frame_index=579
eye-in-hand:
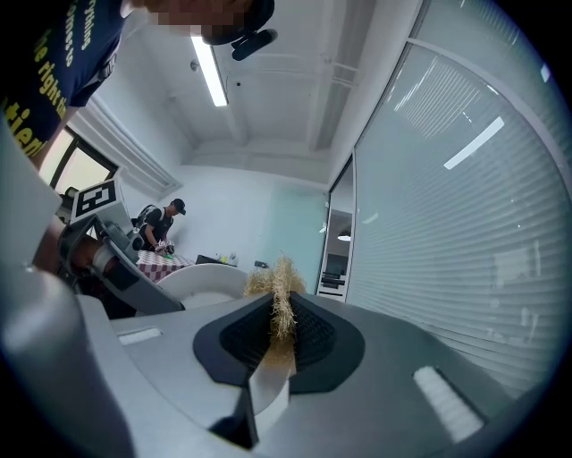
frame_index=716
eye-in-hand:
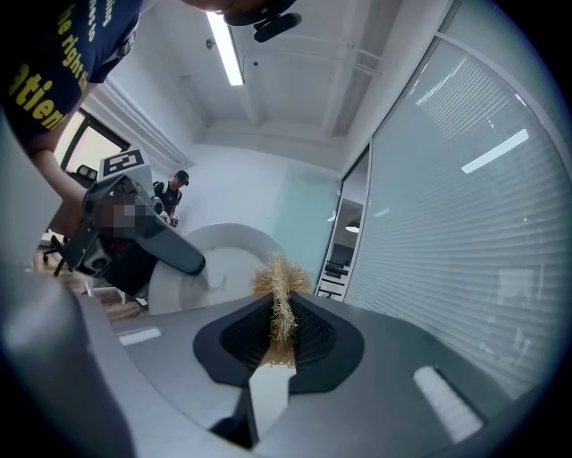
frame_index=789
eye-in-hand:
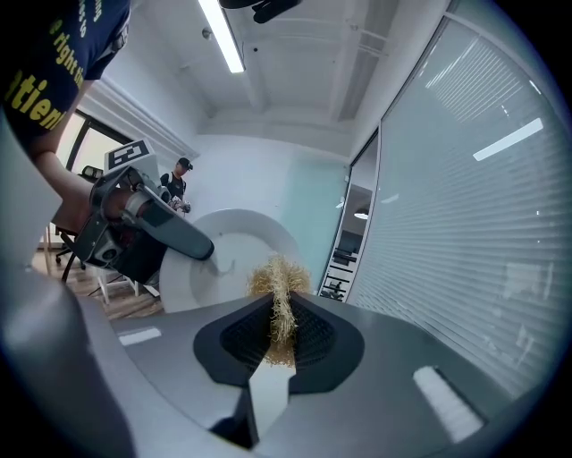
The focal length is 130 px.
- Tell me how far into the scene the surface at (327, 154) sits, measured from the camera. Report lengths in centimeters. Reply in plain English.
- It's about 194 centimetres away.
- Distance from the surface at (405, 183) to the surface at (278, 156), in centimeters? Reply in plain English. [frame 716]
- 202 centimetres or so.
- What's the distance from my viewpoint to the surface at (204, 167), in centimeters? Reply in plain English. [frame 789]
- Estimated at 218 centimetres.
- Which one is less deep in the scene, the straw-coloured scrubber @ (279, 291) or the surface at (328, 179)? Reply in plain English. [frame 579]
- The straw-coloured scrubber @ (279, 291) sits closer.
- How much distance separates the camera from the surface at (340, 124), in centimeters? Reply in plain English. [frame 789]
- Close to 208 centimetres.
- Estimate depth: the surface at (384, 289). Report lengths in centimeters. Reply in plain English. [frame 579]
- 52 centimetres or so.
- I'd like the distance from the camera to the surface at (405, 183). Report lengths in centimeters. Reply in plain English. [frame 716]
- Around 57 centimetres.
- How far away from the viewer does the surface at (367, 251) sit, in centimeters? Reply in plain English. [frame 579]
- Looks like 75 centimetres.
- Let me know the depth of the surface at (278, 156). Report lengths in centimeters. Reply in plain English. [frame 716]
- Maybe 217 centimetres.
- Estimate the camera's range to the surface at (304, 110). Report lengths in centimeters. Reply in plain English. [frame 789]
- It's roughly 216 centimetres from the lens.
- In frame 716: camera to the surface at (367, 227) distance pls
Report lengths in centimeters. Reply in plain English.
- It's about 89 centimetres away.
